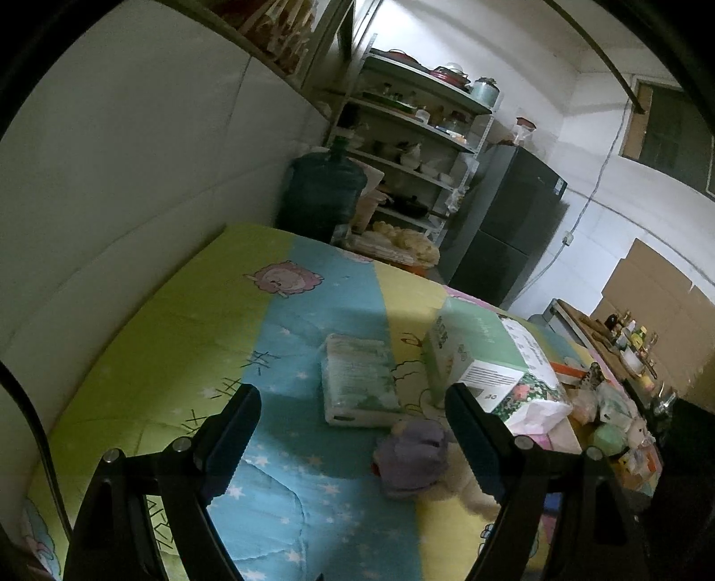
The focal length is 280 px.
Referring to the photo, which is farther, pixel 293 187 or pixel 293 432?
pixel 293 187

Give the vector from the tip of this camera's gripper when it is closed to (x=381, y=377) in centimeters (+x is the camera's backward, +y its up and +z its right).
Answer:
(-6.6, -1.3, 2.0)

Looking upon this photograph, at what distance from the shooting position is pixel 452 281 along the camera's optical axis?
6.663 feet

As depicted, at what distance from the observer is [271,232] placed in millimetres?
406

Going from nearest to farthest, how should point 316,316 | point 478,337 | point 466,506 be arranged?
point 466,506 → point 478,337 → point 316,316

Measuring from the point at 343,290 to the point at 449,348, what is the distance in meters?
0.155

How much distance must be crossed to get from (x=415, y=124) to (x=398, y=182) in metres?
0.518

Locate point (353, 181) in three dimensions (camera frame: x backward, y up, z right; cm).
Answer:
(-86.9, 45.0, -0.7)

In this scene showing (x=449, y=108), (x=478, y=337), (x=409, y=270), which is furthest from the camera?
(x=449, y=108)

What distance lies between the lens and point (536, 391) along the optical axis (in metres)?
0.197

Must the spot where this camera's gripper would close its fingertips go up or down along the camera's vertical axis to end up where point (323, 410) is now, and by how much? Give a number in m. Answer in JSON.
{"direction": "down", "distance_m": 0.038}

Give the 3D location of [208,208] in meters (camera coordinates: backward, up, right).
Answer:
(-0.313, 0.139, -0.198)

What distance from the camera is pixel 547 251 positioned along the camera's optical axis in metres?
1.876

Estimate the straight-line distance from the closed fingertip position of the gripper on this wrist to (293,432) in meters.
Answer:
0.073

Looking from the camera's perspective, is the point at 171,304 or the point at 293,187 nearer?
the point at 171,304

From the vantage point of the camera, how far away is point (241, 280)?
28.2cm

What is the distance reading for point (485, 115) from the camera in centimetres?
148.9

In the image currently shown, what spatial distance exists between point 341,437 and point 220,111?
13.89 inches

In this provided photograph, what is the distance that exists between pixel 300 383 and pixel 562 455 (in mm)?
181

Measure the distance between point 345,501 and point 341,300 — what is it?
22.1cm

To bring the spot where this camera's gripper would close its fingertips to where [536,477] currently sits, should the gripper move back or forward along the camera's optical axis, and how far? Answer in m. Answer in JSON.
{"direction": "back", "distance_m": 0.078}

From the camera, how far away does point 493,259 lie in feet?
6.279

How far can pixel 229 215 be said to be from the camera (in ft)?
1.327

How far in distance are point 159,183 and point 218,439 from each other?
0.230m

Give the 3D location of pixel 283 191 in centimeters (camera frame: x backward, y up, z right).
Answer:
(-82.4, 39.9, -23.9)

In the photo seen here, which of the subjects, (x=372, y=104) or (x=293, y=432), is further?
(x=372, y=104)

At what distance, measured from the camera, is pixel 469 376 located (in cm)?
20.2
